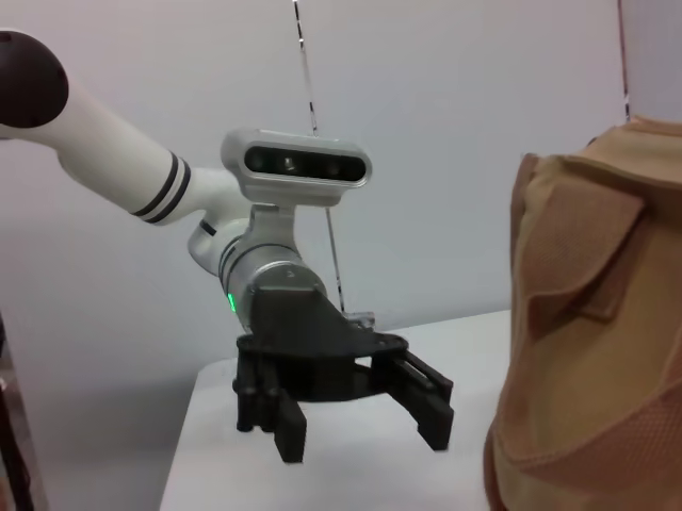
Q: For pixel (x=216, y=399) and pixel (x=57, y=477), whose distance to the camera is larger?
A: pixel (x=57, y=477)
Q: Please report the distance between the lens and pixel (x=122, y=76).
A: 77.4 centimeters
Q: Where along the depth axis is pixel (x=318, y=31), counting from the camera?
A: 79.0 centimeters
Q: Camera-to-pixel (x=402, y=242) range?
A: 85.1 centimeters
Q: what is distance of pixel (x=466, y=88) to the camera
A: 82.5 centimeters
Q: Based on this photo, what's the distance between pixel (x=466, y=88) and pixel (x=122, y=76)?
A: 42.2 centimeters
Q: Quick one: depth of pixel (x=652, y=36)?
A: 81.2 centimeters
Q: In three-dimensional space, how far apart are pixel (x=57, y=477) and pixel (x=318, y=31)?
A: 66.8 centimeters
